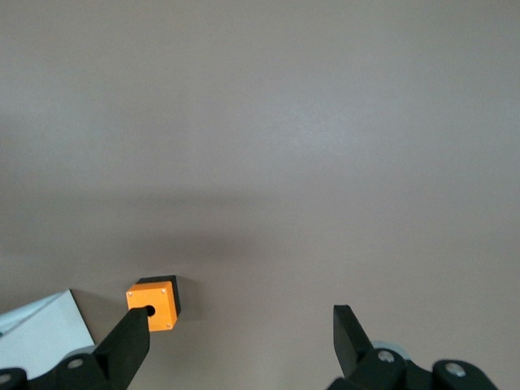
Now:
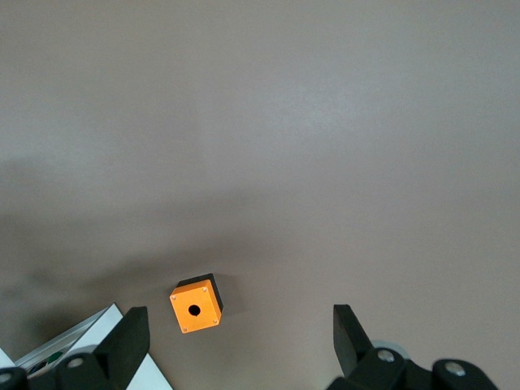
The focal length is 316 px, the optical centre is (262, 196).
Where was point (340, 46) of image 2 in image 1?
[341, 72]
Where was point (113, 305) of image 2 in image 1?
[67, 293]
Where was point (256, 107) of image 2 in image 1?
[248, 116]
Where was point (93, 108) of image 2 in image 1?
[82, 87]
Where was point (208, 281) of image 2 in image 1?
[169, 283]
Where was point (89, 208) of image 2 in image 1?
[59, 187]
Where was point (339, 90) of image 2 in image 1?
[332, 114]
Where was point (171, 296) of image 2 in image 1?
[128, 293]
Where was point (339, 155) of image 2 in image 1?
[322, 178]
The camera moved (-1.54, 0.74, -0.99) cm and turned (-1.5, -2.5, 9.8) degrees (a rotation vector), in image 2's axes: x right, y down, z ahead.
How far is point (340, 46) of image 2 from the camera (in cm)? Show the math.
In image 1: (341, 72)
Lens distortion: small
Without the rotation = (341, 72) rotated by (1.5, 2.5, -9.8) degrees = (333, 48)
Parallax in x = 333 - 340 = -7 px, too small to triangulate
Depth ≈ 55.6 cm
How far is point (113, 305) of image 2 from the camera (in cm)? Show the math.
In image 1: (67, 293)
Lens distortion: small
Without the rotation = (67, 293) rotated by (1.5, 2.5, -9.8) degrees = (105, 311)
Parallax in x = 105 - 113 = -8 px, too small to triangulate
Depth ≈ 62.8 cm
